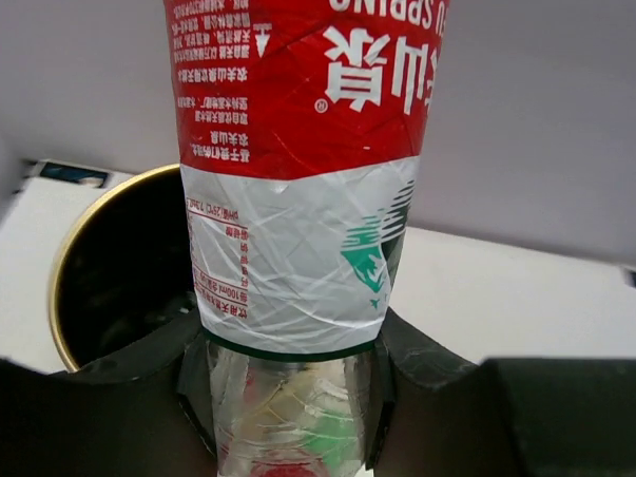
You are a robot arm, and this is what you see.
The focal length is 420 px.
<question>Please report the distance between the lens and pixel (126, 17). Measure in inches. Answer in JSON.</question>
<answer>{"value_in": 17.6}</answer>
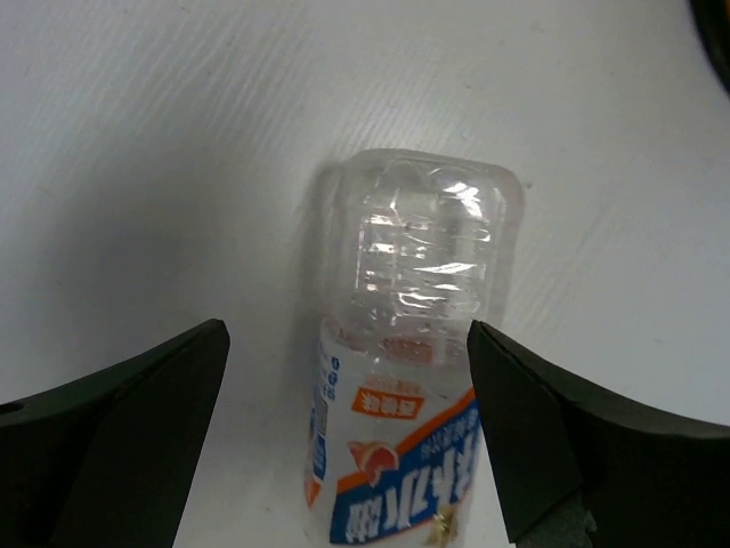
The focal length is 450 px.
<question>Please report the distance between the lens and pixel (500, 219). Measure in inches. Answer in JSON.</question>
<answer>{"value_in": 8.2}</answer>
